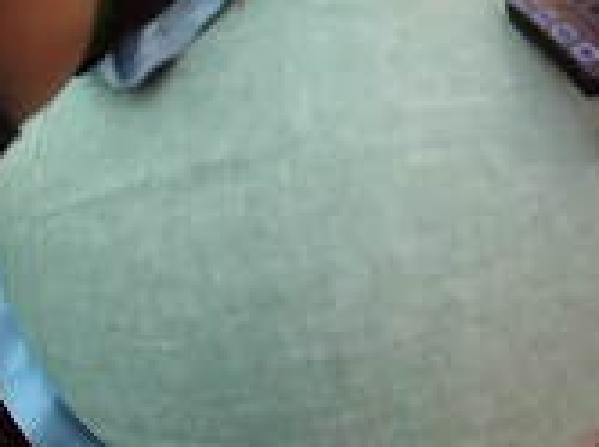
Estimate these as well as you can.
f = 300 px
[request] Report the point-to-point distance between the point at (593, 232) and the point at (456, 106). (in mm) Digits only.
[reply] 99
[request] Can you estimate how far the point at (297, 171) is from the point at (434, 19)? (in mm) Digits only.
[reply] 123
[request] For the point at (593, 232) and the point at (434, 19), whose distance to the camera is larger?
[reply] point at (434, 19)
